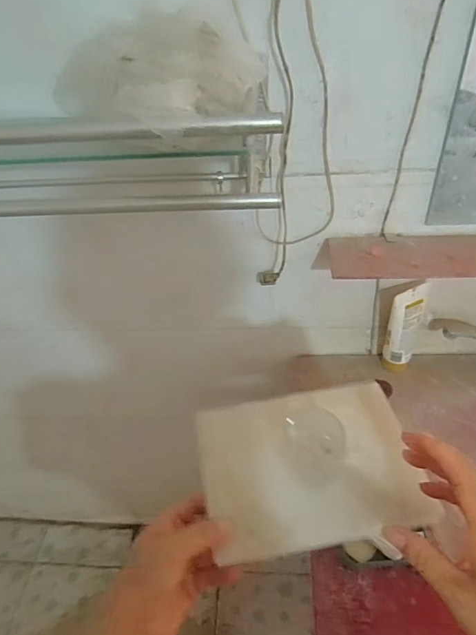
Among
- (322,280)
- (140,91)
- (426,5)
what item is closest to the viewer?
(140,91)

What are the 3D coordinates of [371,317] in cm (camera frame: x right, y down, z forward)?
(24.4, 0.0, 75.7)

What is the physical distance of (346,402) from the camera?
42.4 cm

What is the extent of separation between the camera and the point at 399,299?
26.34 inches

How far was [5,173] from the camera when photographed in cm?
65.4

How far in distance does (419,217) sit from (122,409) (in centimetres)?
109.5

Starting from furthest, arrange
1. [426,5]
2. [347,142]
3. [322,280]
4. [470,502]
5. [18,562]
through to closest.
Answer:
[18,562] → [322,280] → [347,142] → [426,5] → [470,502]

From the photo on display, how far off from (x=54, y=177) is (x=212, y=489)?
1.838 ft

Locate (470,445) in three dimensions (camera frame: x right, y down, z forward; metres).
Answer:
(0.405, 0.224, 0.732)

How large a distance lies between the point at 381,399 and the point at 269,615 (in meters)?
1.07

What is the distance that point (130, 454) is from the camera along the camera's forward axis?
139.1 cm

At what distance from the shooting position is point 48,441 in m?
1.27

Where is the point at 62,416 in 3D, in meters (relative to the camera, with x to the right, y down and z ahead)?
(-0.531, 0.298, 1.254)

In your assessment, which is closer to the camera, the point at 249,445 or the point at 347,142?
the point at 249,445

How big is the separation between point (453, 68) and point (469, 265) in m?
0.26

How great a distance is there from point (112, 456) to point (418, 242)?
115.4cm

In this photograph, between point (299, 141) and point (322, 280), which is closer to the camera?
point (299, 141)

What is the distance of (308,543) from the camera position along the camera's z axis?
34.4cm

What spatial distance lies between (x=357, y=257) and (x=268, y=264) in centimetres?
16.0

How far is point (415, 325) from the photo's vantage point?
2.317 feet

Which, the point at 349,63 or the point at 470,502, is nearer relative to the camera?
the point at 470,502

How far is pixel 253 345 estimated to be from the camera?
869 mm

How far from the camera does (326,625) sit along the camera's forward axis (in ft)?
1.68
